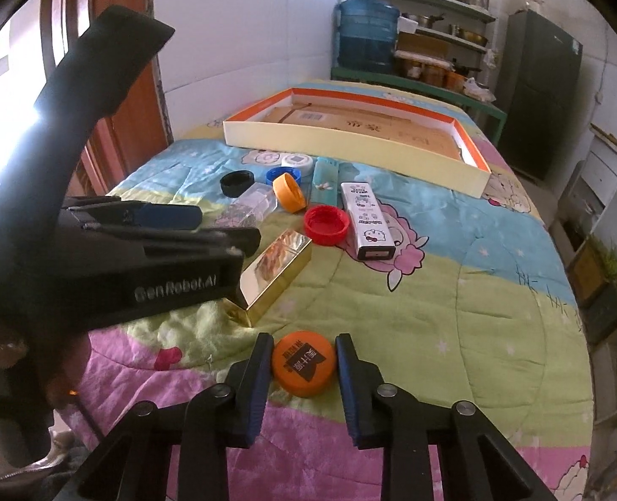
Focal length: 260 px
depth of point (320, 162)
Report lengths in centimeters. Digits only. 23.5
I want to know how far point (191, 105) is from the camera. Report lengths in centimeters. Digits only. 33.3
Guess how far point (161, 291) is from the lens. Report lengths in centimeters. Digits only. 7.2
does point (366, 105) sit closer to the lens than point (502, 246) does
Reply YES or NO. NO
Compared with point (253, 431), is point (516, 204) farther from the camera? Reply YES or NO. YES
